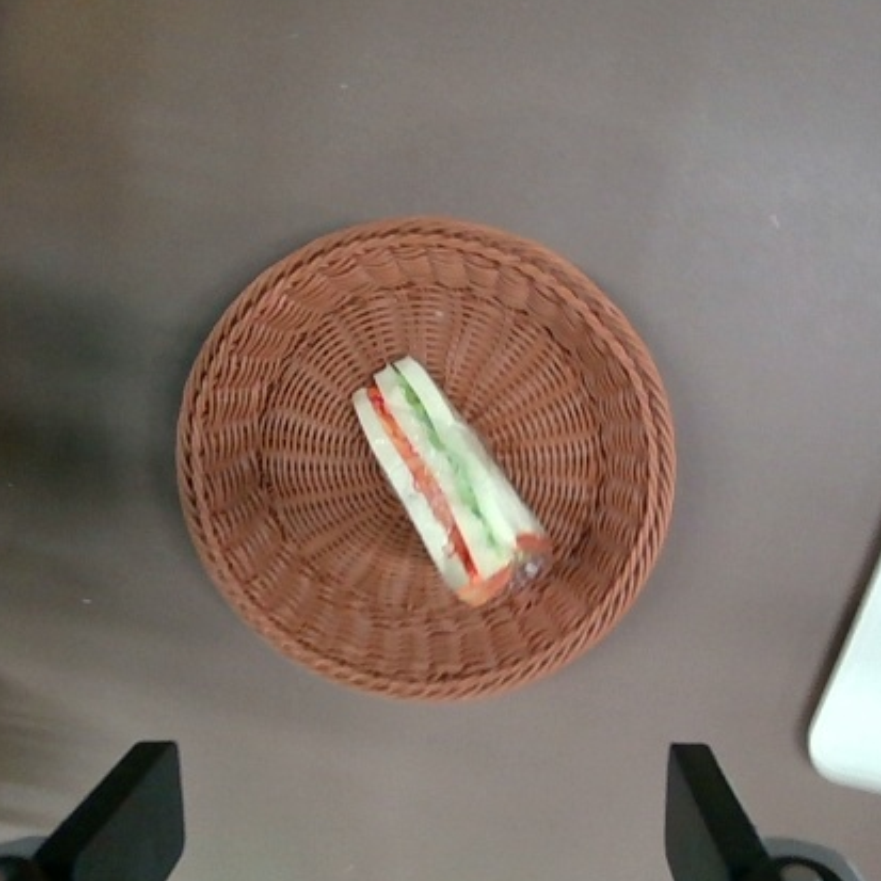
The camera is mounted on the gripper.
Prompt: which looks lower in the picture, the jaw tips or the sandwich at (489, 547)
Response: The jaw tips.

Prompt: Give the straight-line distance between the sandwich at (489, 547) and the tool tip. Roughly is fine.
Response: 26 centimetres.

